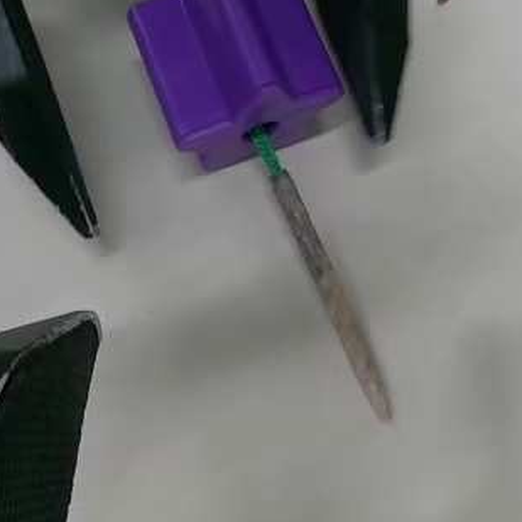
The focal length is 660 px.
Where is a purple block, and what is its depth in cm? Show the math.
Location: (230, 43)
Opposite edges: (153, 85), (311, 21)
Span in the image = √((311 - 153)² + (85 - 21)²) = 170 px
True span ≈ 3.2 cm
Distance from the camera = focal length · true span / span in the image = 660 · 3.2 / 170 = 12.4 cm
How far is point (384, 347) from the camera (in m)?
0.13
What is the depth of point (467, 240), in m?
0.14
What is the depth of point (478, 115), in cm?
14.1
